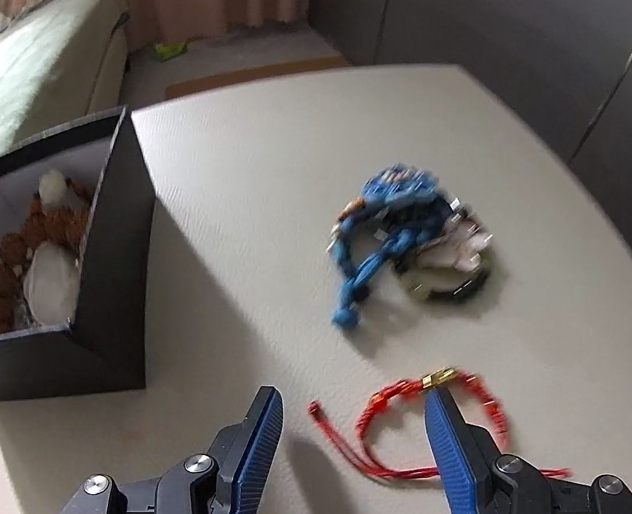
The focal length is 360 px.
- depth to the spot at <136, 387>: 0.125 m
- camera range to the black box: 0.120 m
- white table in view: yes
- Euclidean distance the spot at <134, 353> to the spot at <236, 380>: 0.042 m
